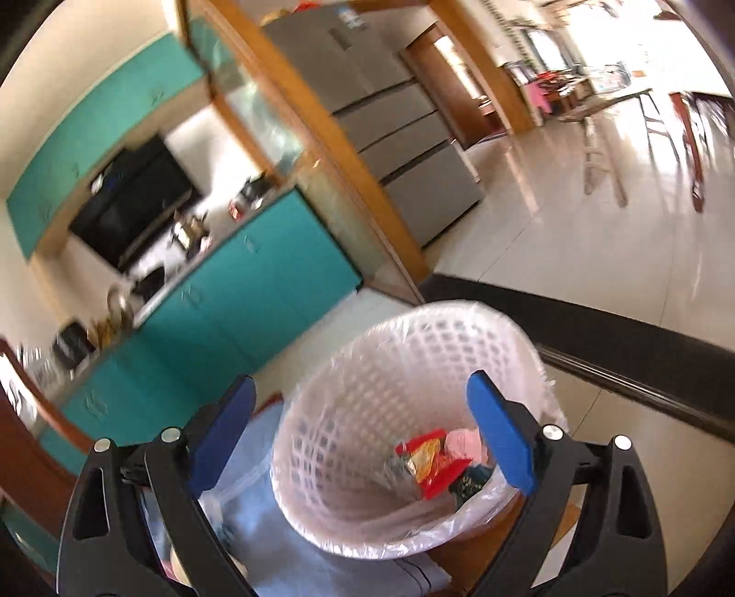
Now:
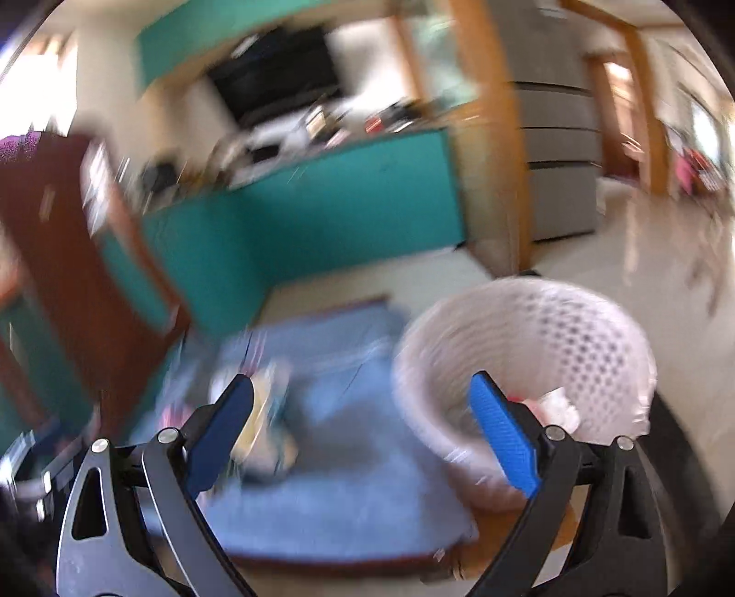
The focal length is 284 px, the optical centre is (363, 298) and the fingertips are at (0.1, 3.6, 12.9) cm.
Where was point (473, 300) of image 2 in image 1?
[335, 371]
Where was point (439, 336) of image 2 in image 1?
[318, 421]
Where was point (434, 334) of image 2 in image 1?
[309, 422]
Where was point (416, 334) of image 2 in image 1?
[283, 435]
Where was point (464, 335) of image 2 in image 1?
[345, 406]
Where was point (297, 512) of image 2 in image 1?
out of view
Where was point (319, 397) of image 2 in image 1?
[245, 513]
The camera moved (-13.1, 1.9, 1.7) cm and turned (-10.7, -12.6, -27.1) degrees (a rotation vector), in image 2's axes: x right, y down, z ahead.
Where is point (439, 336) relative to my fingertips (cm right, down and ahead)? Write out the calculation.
In image 1: (318, 421)
Lens distortion: too large to triangulate
Depth ≈ 33.0 cm
Right of the camera ≈ 9.1 cm
Down from the camera ≈ 4.6 cm
Offset = (right, down, depth) − fingertips = (9.1, 4.6, 33.0) − (0.1, 3.6, 12.9) = (9.0, 1.0, 20.1) cm
Would the fingertips close on that exact spot? no
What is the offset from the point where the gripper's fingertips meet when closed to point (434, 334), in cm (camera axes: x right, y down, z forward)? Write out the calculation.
In image 1: (309, 422)
Lens distortion: too large to triangulate
Depth ≈ 32.2 cm
Right of the camera ≈ 8.2 cm
Down from the camera ≈ 4.2 cm
Offset = (right, down, depth) − fingertips = (8.2, 4.2, 32.2) − (0.1, 3.6, 12.9) = (8.1, 0.6, 19.3) cm
Would the fingertips close on that exact spot? no
